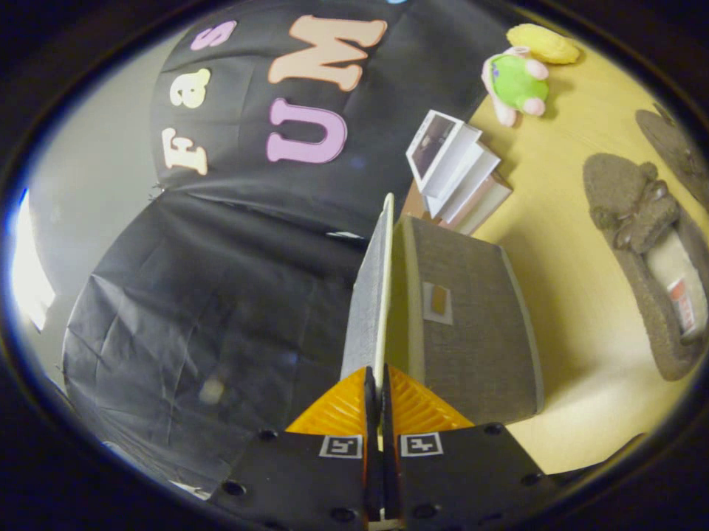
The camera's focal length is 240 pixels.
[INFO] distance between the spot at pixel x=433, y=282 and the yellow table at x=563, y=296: 166 millimeters
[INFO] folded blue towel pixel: Not in this picture
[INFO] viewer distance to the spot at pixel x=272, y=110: 660 millimeters
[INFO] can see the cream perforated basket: N
